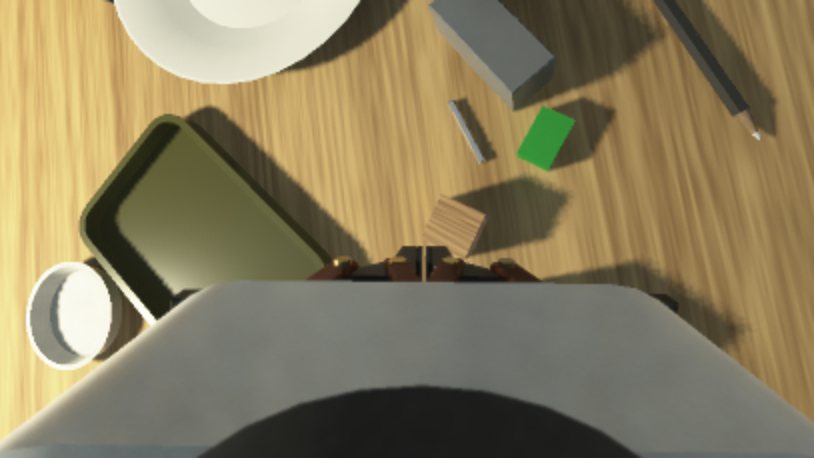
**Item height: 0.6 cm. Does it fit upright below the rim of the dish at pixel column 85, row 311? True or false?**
True.

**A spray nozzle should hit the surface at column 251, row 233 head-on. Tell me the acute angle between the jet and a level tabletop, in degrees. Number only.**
90

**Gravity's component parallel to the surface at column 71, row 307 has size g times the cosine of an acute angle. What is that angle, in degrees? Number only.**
90

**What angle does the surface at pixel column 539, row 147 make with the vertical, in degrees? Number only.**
89

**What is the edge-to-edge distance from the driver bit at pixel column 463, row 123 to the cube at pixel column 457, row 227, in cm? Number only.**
2.8

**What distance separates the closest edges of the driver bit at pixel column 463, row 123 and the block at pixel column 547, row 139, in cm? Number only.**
2.0

